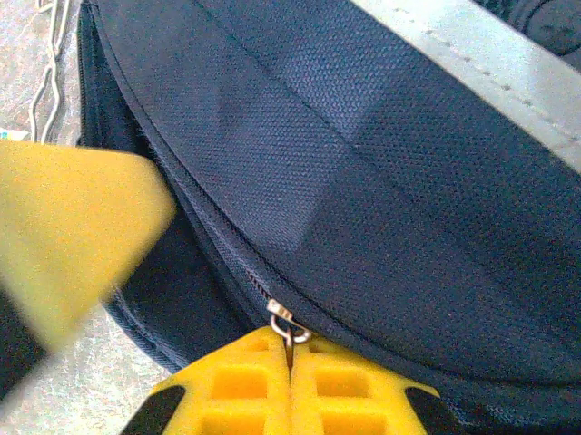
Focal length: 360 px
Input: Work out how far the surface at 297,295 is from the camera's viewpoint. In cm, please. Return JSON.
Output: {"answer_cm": 7.6}
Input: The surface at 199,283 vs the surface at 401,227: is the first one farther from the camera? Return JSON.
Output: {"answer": true}
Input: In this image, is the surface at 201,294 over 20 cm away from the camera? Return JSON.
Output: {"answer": false}
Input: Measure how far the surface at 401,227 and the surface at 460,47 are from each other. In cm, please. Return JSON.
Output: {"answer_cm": 3.3}
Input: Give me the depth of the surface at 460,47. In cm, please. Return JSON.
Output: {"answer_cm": 6.1}
